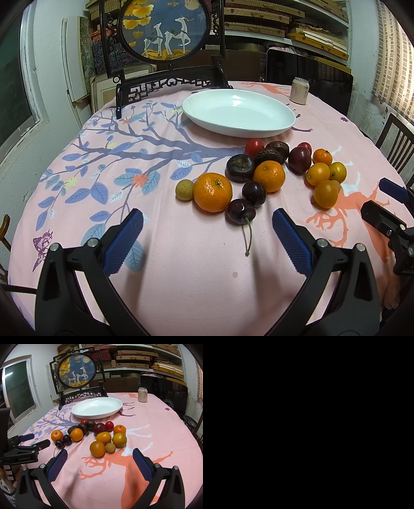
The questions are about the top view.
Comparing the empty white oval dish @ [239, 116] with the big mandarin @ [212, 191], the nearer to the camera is the big mandarin.
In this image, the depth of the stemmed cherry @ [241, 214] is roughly 153 mm.
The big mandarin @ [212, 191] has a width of 43 mm.
